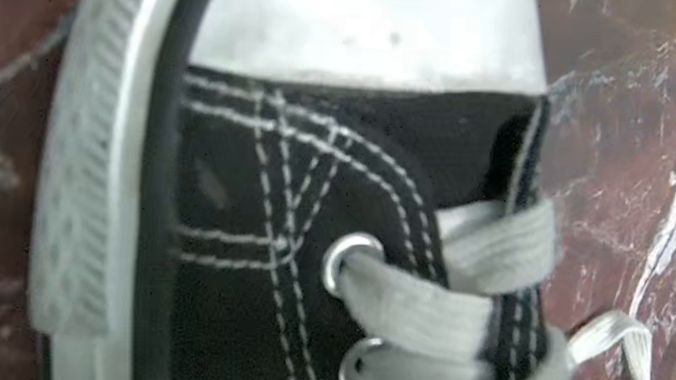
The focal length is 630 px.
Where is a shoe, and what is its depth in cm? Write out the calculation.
Position in the image: (292, 233)
Opposite edges: (31, 285), (538, 191)
Apparent size = √((538 − 31)² + (285 − 191)²) = 516 px
Real size ≈ 7.8 cm
Distance = focal length × real size ÷ apparent size = 630 × 7.8 ÷ 516 = 9.5 cm
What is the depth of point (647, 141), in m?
0.23
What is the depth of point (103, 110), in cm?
7.9
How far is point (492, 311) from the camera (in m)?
0.10
